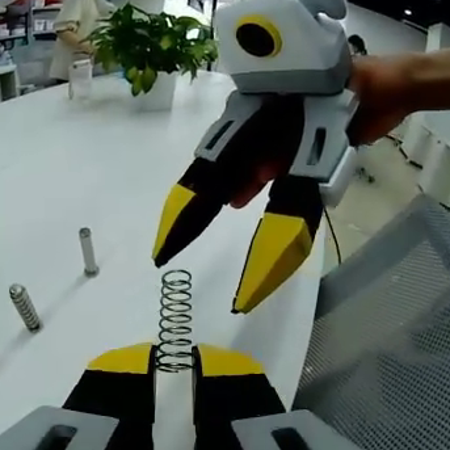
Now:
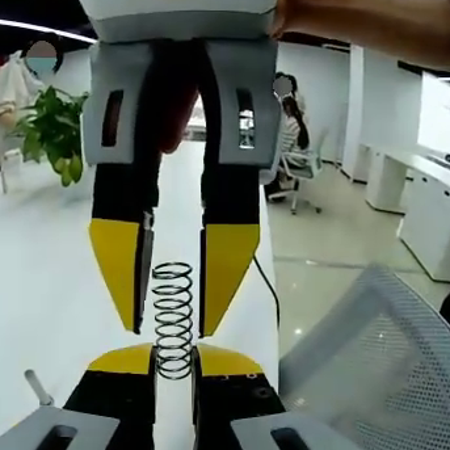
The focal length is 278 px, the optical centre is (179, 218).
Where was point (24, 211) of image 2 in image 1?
[88, 116]
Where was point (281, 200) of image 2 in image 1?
hidden
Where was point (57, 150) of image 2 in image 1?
[131, 59]
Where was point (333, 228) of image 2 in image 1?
[382, 201]
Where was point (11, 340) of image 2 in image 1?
[63, 217]
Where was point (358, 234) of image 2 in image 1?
hidden
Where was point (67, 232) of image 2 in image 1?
[133, 140]
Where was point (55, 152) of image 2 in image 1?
[129, 62]
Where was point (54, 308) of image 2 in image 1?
[111, 195]
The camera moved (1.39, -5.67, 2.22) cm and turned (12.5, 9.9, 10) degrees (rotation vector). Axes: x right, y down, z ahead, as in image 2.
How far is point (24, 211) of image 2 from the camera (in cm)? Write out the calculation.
Match in image 1: (88, 116)
Lens distortion: too large to triangulate
Depth ≈ 69.6 cm
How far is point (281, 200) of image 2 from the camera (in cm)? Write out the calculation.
Match in image 1: hidden, so can't triangulate
Depth ≈ 319.3 cm
